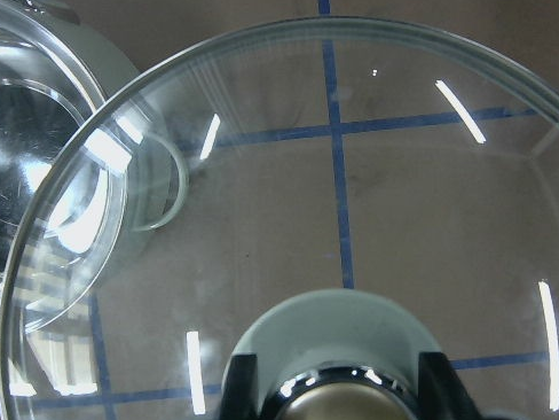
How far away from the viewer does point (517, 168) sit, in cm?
45.8

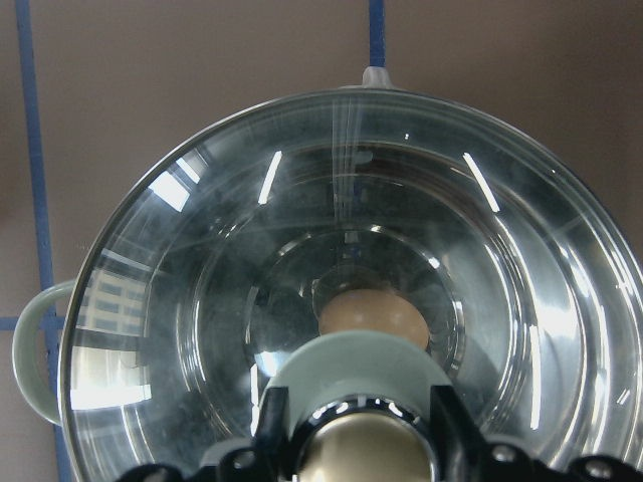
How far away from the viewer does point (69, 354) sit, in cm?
18.6

